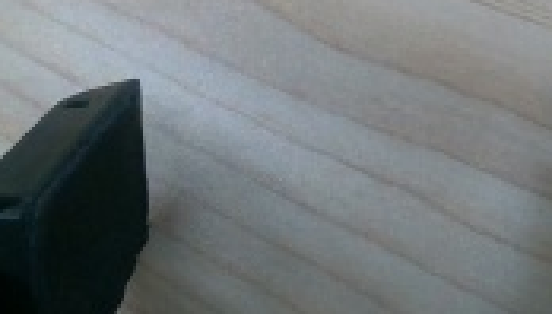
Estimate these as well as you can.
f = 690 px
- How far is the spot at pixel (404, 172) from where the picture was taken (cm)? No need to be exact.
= 11
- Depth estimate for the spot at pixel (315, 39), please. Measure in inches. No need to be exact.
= 5
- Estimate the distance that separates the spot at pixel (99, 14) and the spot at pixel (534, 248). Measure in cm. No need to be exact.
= 9
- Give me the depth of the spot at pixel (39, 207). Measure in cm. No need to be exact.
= 7
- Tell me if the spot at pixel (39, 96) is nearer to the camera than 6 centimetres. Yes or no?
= no
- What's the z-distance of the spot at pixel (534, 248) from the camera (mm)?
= 105
